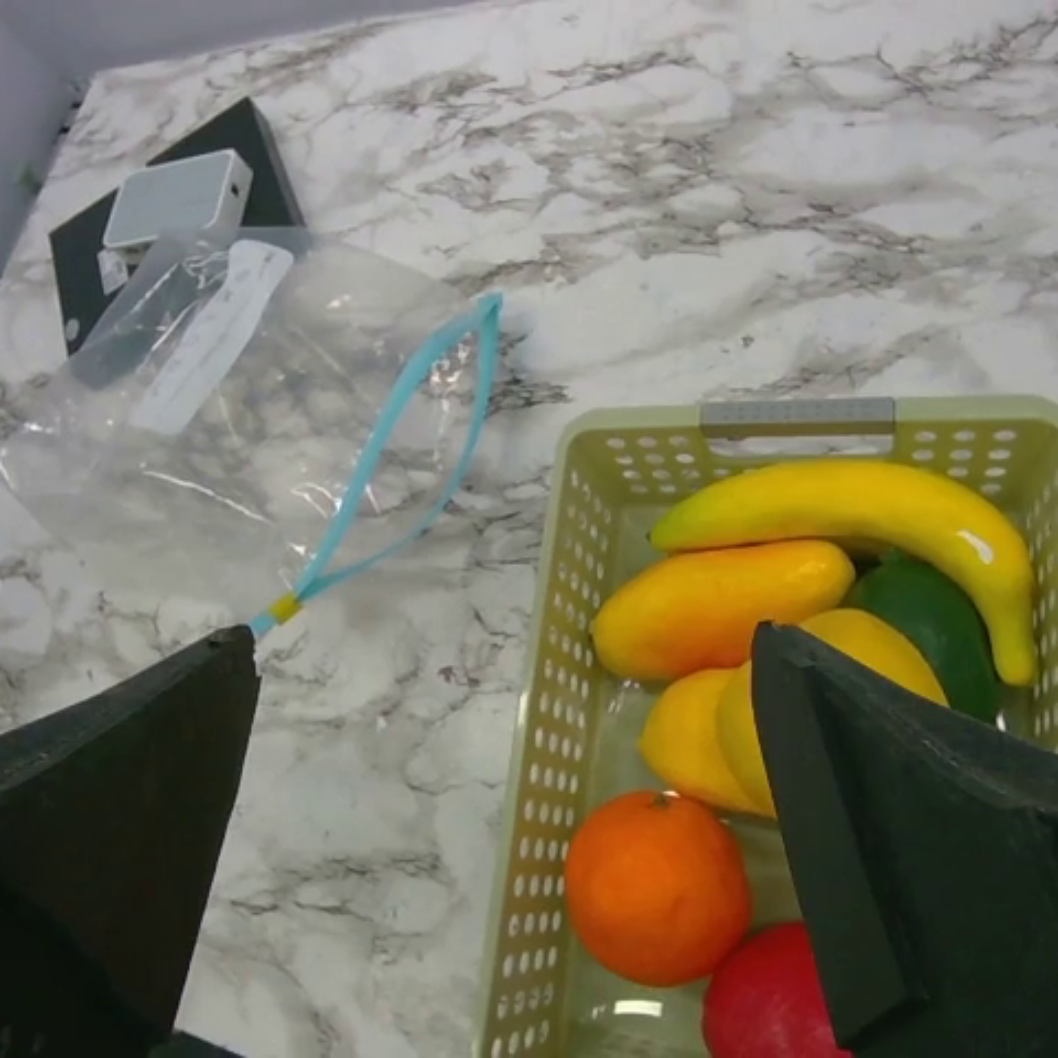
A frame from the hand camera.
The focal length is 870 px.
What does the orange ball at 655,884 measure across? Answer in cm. approx. 7 cm
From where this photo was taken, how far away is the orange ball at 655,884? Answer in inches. approx. 13 in
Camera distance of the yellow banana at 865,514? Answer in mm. approx. 353 mm
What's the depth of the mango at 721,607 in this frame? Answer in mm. approx. 368 mm
